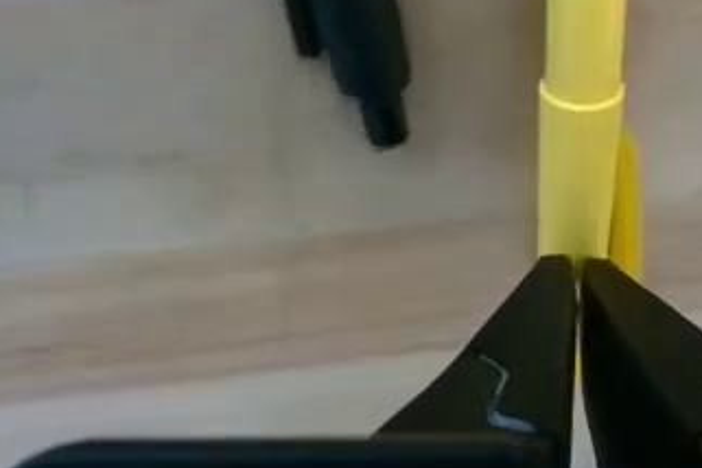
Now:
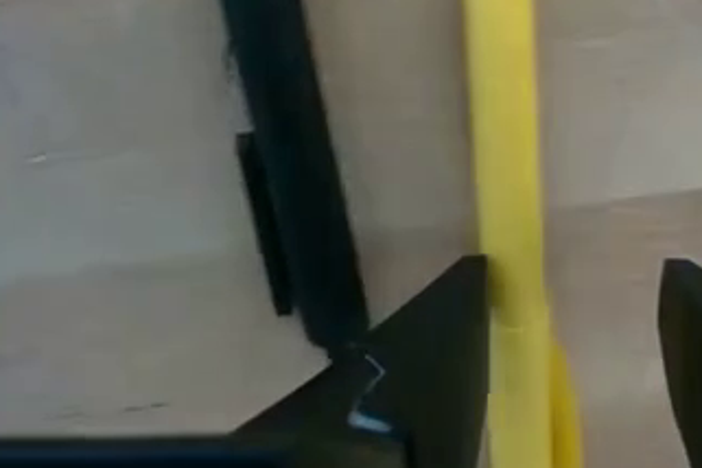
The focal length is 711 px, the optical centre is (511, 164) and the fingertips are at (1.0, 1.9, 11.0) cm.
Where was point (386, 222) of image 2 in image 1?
out of view
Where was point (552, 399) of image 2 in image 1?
[615, 193]
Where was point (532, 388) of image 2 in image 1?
[594, 173]
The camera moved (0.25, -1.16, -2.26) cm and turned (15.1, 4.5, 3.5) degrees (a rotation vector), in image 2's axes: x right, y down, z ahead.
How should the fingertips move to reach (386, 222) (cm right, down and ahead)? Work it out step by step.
Match in image 1: out of view, so can't triangulate
Depth ≈ 11.7 cm
Right of the camera = (x − centre x) × depth / focal length = (386 − 511) × 11.7 / 711 = -2.1 cm
Down from the camera = (y − centre y) × depth / focal length = (222 − 164) × 11.7 / 711 = 1.0 cm
Offset = (right, down, depth) − fingertips = (-2.1, 1.0, 11.7) − (1.0, 1.9, 11.0) = (-3.1, -0.9, 0.7) cm
Between the fingers? maybe
